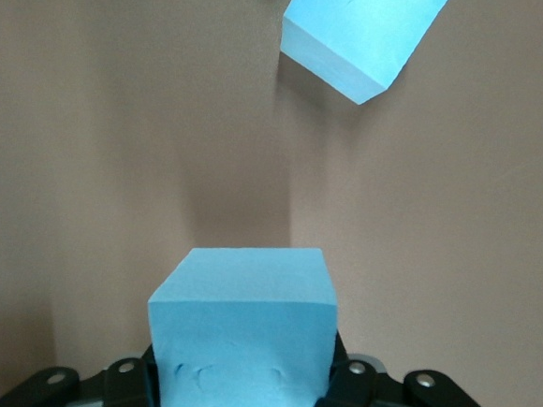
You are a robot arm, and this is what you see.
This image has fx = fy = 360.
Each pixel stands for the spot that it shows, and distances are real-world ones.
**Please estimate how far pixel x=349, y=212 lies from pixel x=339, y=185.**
~20 millimetres

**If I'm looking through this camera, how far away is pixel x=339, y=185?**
~239 millimetres

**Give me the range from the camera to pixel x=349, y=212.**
~241 millimetres

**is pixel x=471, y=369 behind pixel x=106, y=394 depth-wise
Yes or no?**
yes

